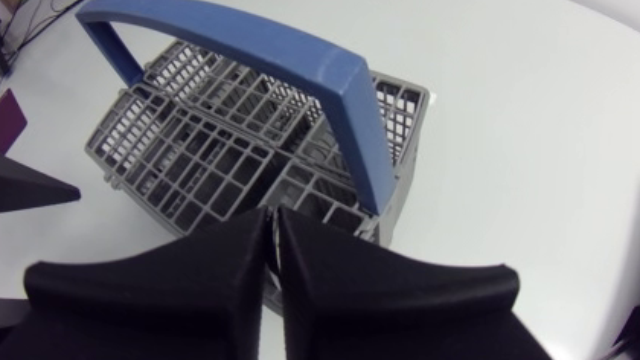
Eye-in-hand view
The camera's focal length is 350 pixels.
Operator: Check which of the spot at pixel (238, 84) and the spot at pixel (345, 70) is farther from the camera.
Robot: the spot at pixel (238, 84)
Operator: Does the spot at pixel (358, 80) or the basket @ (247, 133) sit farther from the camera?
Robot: the basket @ (247, 133)
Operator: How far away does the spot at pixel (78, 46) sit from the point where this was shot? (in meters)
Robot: 0.542 metres
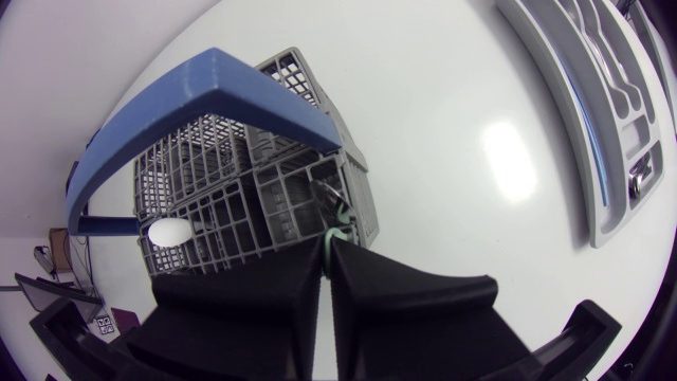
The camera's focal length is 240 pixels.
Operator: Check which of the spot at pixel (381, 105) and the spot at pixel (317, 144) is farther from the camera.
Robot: the spot at pixel (381, 105)
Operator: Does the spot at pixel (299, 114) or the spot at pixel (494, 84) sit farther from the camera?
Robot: the spot at pixel (494, 84)
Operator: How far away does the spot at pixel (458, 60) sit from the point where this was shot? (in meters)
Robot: 0.224 metres
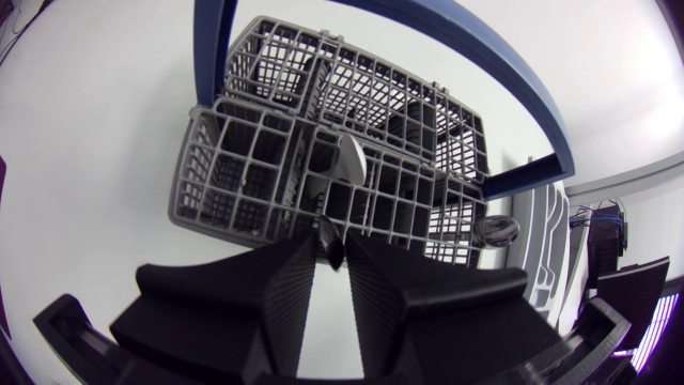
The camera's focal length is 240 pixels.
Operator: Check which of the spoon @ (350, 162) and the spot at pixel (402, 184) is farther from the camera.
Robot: the spot at pixel (402, 184)
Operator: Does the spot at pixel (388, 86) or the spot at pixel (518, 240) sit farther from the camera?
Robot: the spot at pixel (518, 240)
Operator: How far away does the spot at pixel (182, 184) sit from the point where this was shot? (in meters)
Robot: 0.106 metres
